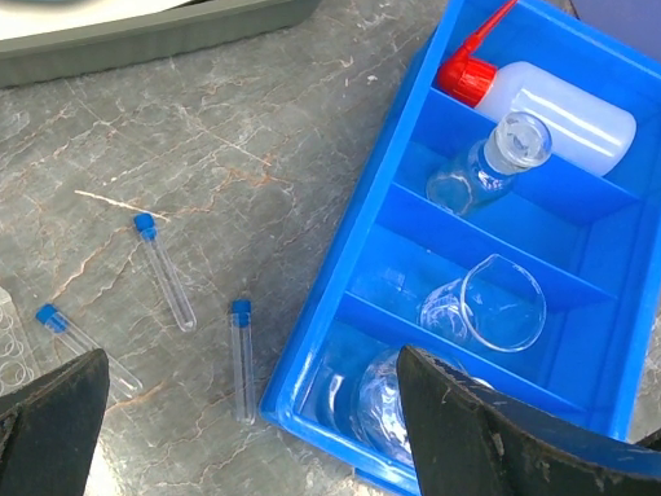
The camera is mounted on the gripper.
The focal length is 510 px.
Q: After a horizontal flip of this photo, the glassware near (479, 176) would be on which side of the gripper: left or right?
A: Left
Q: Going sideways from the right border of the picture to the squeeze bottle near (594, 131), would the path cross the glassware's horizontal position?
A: No
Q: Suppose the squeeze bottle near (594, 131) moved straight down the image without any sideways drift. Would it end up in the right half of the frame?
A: Yes
